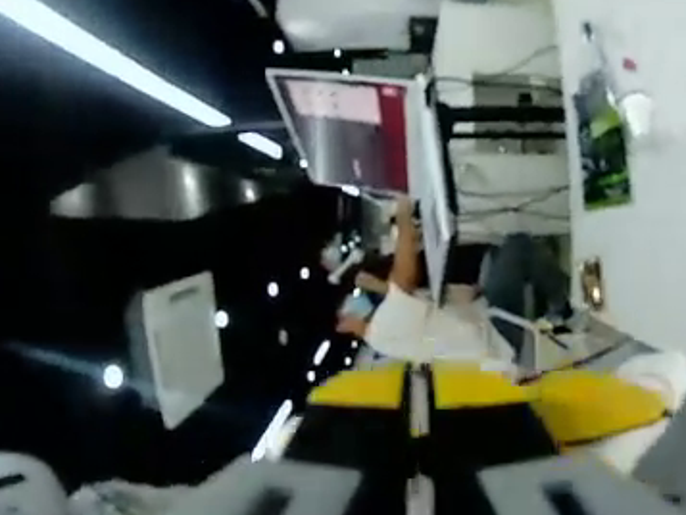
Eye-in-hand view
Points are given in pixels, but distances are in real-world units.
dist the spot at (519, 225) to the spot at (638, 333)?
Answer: Around 1.59 meters, point to point.
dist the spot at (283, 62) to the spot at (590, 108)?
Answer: Around 5.31 meters, point to point.
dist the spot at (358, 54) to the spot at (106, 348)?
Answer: Around 4.89 meters, point to point.
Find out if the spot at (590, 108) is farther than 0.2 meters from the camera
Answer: yes
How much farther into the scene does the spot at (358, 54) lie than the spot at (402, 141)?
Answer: Roughly 4.56 meters.
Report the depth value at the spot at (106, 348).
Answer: About 2.35 meters.
